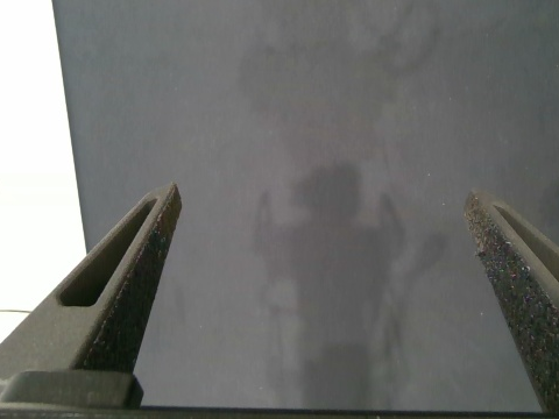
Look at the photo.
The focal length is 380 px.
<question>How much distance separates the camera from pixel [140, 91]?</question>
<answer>0.34 metres</answer>
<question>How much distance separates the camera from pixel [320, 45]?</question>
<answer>0.32 metres</answer>
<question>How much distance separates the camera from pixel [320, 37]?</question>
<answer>0.32 metres</answer>
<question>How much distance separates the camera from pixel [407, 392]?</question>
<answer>0.34 metres</answer>
